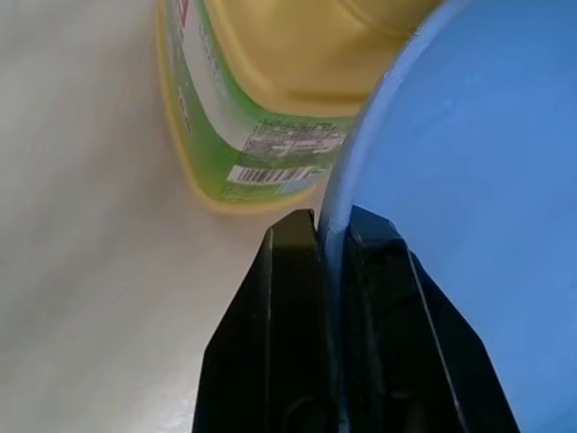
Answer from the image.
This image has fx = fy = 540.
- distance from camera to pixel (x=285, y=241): 7.8 centimetres
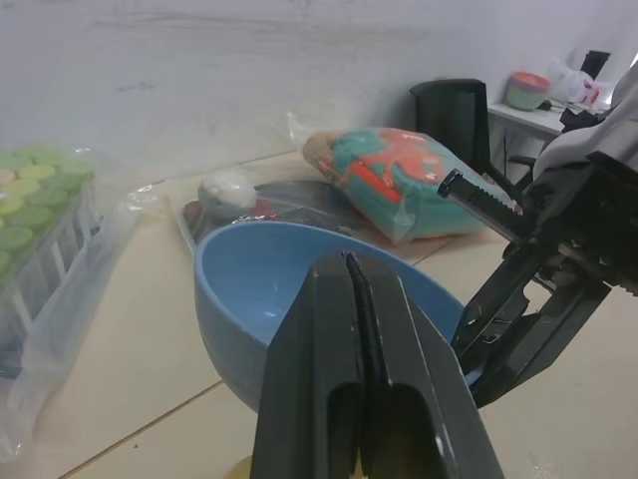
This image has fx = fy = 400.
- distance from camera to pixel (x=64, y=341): 32.4 centimetres
